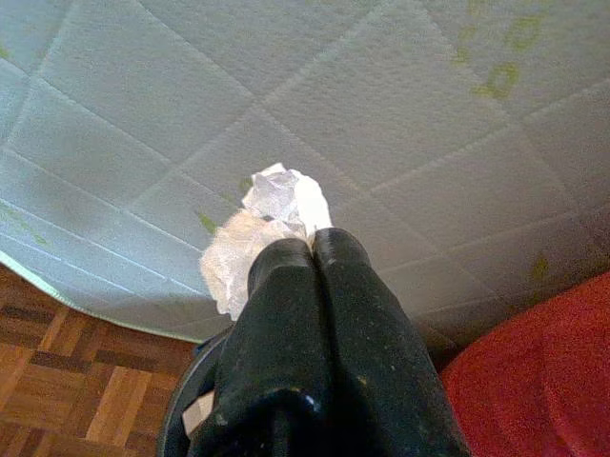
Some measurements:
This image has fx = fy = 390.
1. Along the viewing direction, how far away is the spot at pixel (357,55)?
That's 7.7 inches.
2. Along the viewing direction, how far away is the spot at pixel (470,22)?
That's 6.9 inches.
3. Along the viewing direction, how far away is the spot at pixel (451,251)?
That's 13.1 inches.
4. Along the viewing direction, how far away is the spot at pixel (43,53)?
That's 9.0 inches.
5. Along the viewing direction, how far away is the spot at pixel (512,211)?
That's 10.8 inches.
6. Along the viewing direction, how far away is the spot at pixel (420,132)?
That's 9.0 inches.
